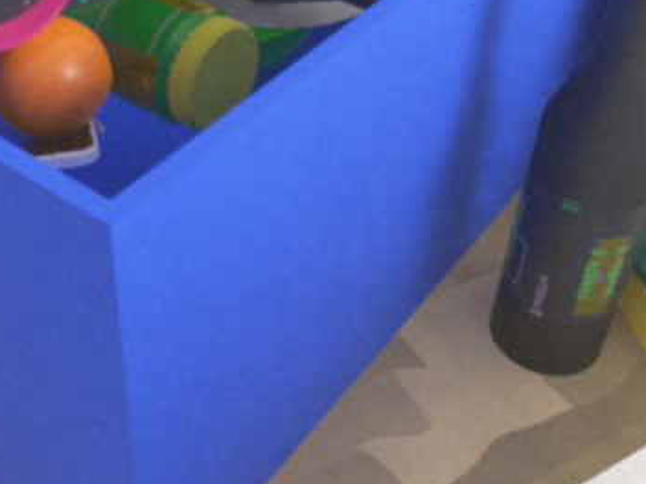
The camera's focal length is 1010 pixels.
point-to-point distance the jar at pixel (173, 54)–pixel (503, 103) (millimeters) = 171
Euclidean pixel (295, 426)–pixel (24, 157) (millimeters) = 224
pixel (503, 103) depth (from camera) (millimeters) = 518
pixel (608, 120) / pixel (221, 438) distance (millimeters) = 204
